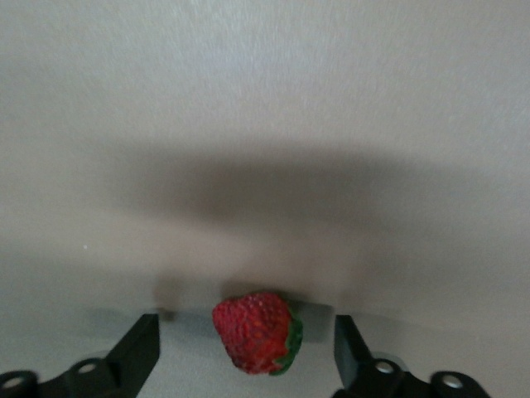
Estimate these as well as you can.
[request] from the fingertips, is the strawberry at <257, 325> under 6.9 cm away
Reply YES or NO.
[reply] YES.
